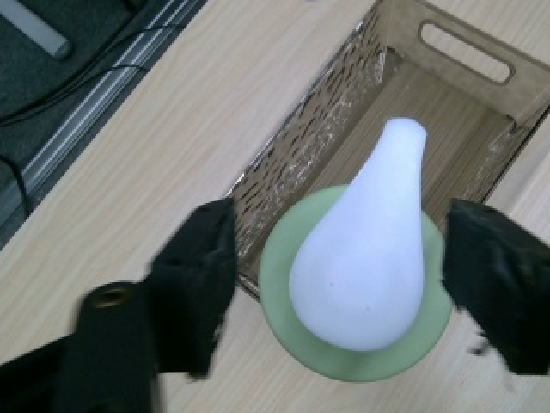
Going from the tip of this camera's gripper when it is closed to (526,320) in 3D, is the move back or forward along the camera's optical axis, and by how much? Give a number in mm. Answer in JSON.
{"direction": "back", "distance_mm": 45}

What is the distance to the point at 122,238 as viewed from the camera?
1.252ft

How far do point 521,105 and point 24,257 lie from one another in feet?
1.613

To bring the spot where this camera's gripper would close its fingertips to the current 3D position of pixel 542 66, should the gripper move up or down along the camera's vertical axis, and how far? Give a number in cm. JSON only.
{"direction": "up", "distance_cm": 10.9}

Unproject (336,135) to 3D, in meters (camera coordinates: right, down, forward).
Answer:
(0.059, -0.068, 0.352)

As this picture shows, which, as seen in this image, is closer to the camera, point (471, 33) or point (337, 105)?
point (471, 33)

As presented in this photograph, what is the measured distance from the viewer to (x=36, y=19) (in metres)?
1.215

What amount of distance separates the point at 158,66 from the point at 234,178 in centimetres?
15.3

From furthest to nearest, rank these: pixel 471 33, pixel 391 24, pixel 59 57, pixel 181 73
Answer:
1. pixel 59 57
2. pixel 181 73
3. pixel 391 24
4. pixel 471 33

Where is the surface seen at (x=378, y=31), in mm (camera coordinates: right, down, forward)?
(93, -155, 323)

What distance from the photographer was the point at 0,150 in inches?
47.53

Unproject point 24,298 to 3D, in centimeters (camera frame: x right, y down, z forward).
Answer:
(-24.6, 9.1, 39.1)

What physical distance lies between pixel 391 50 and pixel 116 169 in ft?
0.988

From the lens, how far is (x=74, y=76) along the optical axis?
1195mm

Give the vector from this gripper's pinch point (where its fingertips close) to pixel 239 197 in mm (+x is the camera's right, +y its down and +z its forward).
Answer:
(-47, -15, 187)

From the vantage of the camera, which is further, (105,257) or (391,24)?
(105,257)

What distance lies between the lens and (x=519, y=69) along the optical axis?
26.7 cm

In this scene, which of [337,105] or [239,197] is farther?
[337,105]

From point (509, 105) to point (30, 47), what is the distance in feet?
4.654

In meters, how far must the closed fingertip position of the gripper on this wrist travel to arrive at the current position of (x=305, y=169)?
0.244

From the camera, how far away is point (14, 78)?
4.076 ft

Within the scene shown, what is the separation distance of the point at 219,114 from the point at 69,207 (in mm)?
180

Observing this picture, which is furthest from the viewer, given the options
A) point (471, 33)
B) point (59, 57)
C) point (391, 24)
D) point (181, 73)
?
point (59, 57)

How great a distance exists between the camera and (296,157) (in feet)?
1.155

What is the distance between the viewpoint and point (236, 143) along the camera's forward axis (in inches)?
14.75

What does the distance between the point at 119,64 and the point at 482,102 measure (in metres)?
1.117

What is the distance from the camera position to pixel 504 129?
32.1cm
